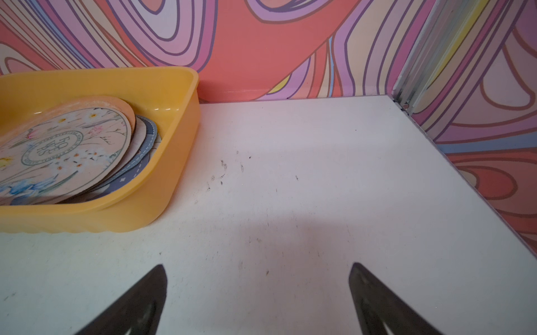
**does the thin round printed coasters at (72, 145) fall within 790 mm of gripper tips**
yes

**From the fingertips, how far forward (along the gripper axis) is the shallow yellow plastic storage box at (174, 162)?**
approximately 132 mm

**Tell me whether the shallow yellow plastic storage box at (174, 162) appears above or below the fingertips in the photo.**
above

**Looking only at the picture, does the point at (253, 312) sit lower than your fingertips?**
yes

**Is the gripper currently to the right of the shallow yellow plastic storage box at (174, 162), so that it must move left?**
yes

